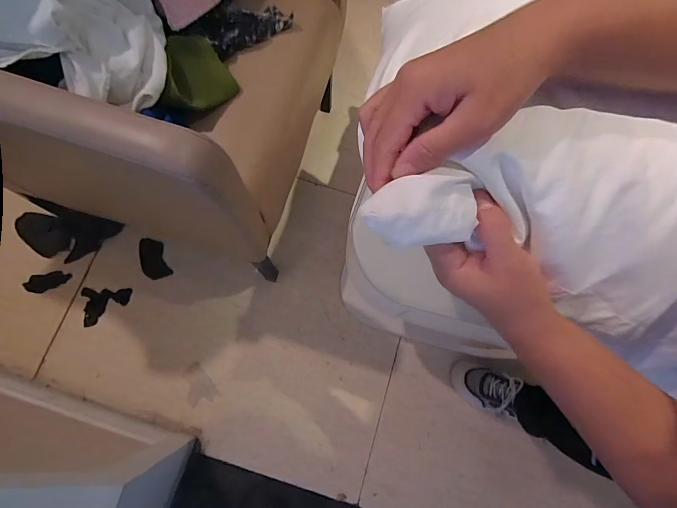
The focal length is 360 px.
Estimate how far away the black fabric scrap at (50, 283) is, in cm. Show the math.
Edge pixels: (22, 285), (72, 276)
Real span ≈ 14.5 cm
Span in pixels = √((72 − 22)² + (285 − 276)²) = 51 px
Distance = focal length × real span / span in pixels = 360 × 14.5 / 51 = 102.4 cm
